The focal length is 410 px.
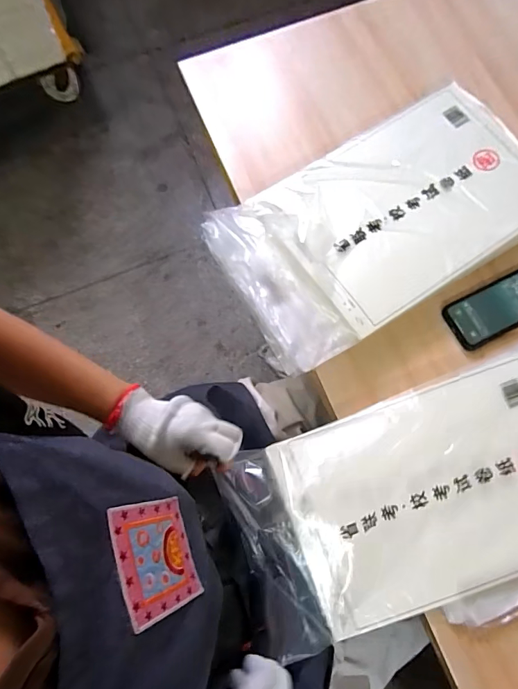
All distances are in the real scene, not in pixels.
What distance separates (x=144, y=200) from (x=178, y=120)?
1.239ft

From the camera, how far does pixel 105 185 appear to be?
6.305ft

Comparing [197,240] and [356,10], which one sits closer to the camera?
[356,10]

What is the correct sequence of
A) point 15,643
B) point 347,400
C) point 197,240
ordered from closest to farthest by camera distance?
1. point 15,643
2. point 347,400
3. point 197,240

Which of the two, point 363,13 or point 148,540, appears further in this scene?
point 363,13

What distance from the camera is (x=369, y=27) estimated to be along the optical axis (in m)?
0.883

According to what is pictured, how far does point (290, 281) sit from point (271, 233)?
0.216ft

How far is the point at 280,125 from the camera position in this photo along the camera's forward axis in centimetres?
83.3

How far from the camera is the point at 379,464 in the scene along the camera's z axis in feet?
1.551

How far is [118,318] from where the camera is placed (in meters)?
1.683

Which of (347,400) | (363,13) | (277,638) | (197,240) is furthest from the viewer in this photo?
(197,240)

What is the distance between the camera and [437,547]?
438 millimetres

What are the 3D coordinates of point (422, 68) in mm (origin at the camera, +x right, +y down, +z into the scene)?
(291, -445, 819)

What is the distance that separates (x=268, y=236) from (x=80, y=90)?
1.950 m

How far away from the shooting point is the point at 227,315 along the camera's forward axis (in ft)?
5.282

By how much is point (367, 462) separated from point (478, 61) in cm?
72.1

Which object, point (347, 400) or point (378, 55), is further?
point (378, 55)

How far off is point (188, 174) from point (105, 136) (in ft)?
1.274

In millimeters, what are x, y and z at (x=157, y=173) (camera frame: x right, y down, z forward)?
(-381, -611, 1906)

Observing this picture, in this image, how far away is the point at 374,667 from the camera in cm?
47.1

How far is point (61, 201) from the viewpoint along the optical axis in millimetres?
1928

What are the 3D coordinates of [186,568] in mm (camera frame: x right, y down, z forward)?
(-57, 180, 297)

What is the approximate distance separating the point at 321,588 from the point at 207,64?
0.906 meters
